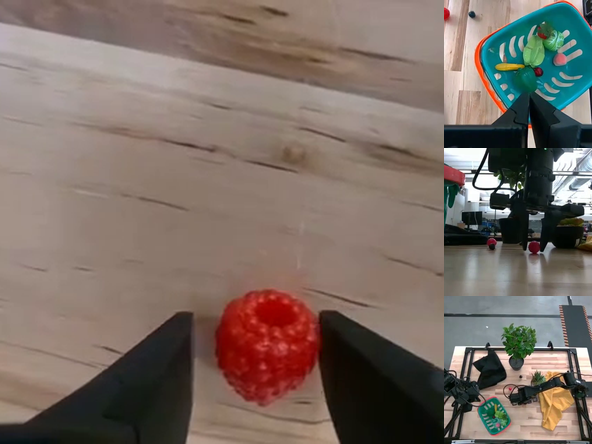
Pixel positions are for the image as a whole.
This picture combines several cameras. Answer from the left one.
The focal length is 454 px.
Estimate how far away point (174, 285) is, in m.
0.112
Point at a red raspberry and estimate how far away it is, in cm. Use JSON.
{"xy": [262, 344], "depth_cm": 9.5}
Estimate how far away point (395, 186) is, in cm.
10.1
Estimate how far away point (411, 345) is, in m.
0.114
